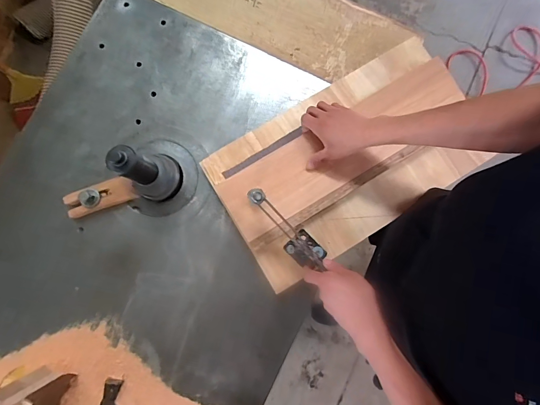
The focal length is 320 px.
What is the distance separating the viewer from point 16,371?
614mm

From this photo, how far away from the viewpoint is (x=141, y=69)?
2.391 feet

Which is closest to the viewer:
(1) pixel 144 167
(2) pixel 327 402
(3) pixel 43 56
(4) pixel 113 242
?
(1) pixel 144 167

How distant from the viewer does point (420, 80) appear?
2.053 feet

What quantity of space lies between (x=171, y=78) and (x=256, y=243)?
1.359 ft

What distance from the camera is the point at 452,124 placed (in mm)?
431

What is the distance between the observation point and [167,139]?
27.30 inches

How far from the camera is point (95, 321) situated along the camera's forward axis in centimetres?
65.8

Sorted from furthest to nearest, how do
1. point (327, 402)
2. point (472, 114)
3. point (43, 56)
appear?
point (43, 56) > point (327, 402) > point (472, 114)

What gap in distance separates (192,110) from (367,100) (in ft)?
1.195

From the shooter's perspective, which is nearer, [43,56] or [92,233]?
[92,233]

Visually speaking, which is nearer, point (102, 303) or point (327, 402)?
point (102, 303)

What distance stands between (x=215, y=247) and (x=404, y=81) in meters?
0.502

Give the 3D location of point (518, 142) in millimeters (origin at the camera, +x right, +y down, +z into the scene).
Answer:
(317, -77, 390)

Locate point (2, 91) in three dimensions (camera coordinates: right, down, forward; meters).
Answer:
(-1.314, -0.549, 1.718)

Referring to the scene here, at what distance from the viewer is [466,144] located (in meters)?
0.442

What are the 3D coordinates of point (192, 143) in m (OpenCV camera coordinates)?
(-0.157, -0.121, 0.687)

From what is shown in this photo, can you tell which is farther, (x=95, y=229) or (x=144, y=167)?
(x=95, y=229)

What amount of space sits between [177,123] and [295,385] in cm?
121.6

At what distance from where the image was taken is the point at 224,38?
72.5 cm

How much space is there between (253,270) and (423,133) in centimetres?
40.5

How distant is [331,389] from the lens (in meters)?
1.399

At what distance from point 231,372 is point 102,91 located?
0.634 m
